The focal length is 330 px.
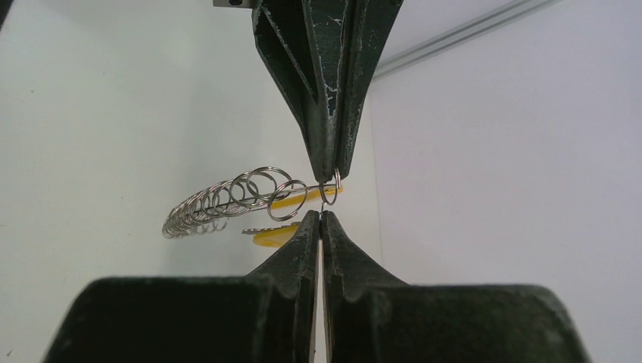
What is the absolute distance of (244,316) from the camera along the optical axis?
3.1 cm

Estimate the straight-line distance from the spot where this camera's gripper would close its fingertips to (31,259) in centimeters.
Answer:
26.0

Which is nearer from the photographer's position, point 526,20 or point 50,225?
point 50,225

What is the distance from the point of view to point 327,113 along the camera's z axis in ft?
0.429

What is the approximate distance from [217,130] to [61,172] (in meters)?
0.190

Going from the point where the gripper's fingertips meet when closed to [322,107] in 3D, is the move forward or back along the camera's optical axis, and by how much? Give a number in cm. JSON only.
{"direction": "back", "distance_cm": 1.9}

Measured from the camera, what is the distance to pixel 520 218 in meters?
0.614

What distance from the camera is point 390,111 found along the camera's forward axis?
2.831 feet

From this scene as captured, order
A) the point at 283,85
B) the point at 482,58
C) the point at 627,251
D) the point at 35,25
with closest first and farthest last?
the point at 283,85
the point at 35,25
the point at 627,251
the point at 482,58

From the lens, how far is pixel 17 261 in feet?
0.824

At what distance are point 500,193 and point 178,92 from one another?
0.602m

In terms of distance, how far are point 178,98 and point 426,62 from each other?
0.653 m

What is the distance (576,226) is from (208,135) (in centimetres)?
62.1

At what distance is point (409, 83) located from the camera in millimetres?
850

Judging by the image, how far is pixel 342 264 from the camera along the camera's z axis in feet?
0.288

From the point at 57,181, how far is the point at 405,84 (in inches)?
30.43

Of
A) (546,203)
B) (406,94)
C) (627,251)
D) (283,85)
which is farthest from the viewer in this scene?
(406,94)

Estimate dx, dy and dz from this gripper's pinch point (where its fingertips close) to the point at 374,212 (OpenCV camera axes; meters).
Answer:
(0.122, 0.056, 0.627)

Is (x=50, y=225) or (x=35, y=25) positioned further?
(x=35, y=25)

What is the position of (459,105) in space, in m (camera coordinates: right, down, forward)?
(0.314, -0.176, 0.748)

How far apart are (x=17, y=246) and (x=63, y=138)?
0.099 meters

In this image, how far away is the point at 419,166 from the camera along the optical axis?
0.767 m

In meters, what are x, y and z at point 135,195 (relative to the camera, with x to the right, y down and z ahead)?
(-0.196, 0.014, 0.335)

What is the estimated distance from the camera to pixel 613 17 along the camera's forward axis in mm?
612

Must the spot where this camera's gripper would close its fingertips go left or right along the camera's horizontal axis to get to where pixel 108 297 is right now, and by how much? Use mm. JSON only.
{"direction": "left", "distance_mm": 19}

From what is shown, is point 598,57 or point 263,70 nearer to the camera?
point 263,70

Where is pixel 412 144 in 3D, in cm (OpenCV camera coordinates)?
(21.7, -9.0, 79.4)
